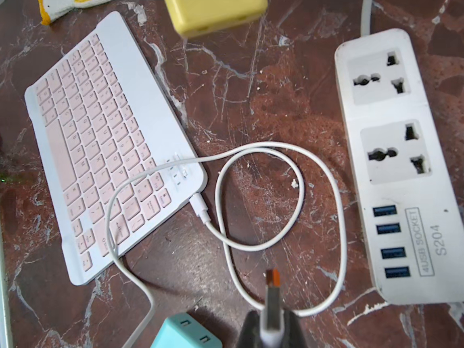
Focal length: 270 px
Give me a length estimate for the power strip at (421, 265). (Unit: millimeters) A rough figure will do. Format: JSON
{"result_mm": 157}
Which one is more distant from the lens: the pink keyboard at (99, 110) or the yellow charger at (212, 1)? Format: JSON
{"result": "pink keyboard"}
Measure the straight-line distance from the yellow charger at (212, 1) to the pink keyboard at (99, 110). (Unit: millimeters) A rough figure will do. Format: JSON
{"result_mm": 249}
